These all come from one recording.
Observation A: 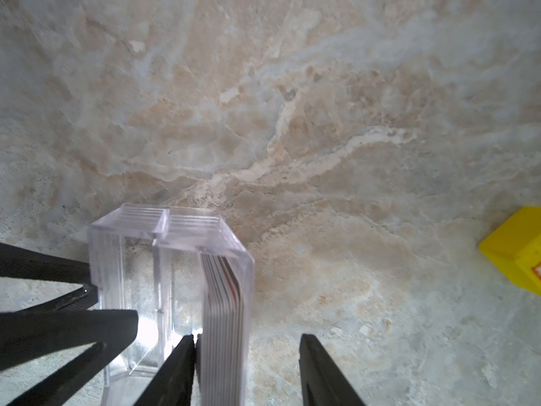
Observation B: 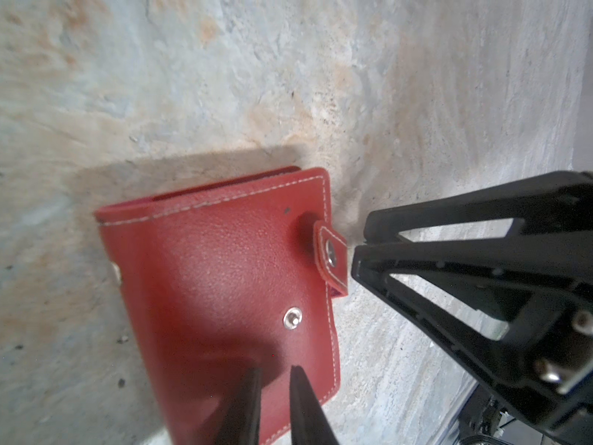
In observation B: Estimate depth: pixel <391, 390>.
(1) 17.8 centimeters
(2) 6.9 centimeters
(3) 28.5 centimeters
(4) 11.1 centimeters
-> 1
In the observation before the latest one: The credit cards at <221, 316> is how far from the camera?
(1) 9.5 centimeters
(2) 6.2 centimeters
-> 2
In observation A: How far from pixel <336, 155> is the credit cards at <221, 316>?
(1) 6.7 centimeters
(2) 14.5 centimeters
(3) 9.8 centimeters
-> 3
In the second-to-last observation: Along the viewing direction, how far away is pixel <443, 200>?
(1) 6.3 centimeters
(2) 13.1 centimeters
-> 2
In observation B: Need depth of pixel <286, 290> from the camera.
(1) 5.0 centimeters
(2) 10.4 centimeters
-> 2
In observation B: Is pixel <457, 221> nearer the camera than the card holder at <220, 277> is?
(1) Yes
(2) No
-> 2
